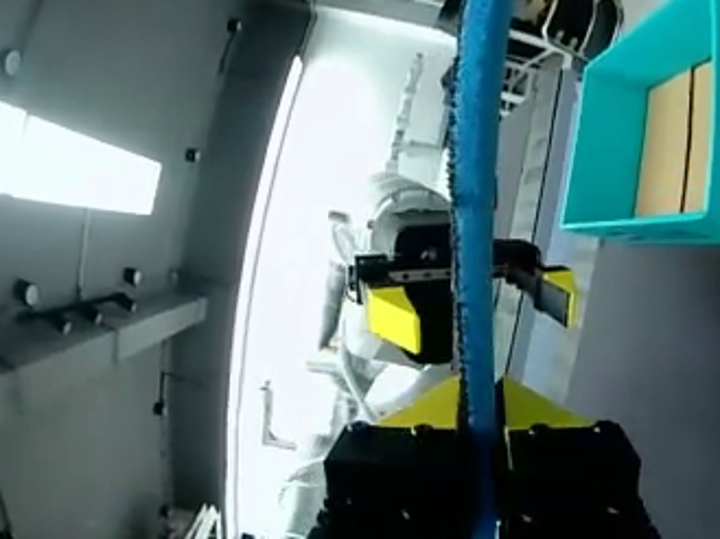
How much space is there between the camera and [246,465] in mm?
5176

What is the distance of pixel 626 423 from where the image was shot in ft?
2.01

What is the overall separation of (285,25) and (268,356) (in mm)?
3701

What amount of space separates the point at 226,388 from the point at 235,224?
1836mm

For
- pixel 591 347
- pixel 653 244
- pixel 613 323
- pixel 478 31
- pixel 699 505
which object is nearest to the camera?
pixel 478 31

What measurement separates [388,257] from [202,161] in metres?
5.01

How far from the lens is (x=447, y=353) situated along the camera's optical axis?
35.5cm

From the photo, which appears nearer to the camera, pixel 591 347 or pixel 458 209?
pixel 458 209

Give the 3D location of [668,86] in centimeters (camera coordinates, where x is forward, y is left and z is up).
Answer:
(59.3, -50.2, 30.2)

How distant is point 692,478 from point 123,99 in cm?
384.9

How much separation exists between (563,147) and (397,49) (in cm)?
405.5

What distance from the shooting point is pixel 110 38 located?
262.7cm

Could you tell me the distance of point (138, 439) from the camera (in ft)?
14.39

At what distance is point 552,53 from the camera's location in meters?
3.48

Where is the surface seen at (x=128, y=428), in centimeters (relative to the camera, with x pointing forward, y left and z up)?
(414.5, 248.5, -165.1)

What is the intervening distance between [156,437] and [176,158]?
311.4 cm

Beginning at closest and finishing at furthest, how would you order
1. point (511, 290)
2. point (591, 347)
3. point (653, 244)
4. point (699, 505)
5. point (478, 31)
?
point (478, 31), point (699, 505), point (653, 244), point (591, 347), point (511, 290)

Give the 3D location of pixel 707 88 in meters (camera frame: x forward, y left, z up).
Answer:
(0.488, -0.495, 0.259)

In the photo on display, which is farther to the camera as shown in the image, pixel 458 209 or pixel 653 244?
pixel 653 244

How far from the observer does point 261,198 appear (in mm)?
4893

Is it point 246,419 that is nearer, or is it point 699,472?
point 699,472

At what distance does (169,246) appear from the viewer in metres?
4.64

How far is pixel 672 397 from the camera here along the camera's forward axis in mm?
511
